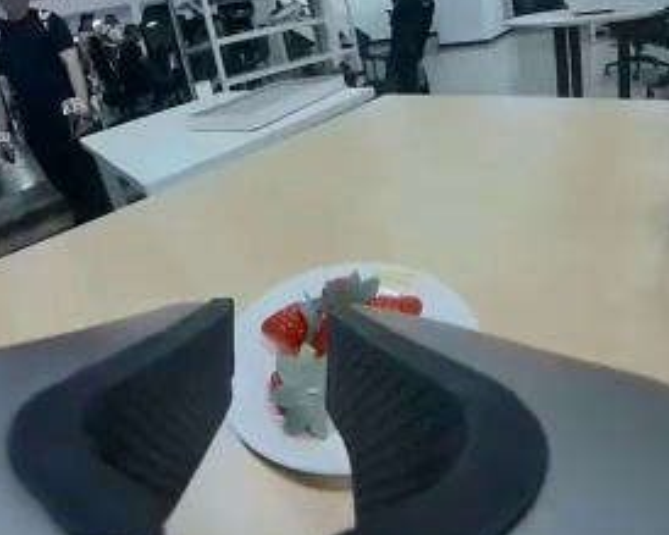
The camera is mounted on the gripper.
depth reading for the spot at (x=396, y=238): 32.1 cm.
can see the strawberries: Yes.
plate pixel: (x=448, y=306)
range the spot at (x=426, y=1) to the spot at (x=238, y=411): 218.1 cm.
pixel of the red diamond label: Not in the image.
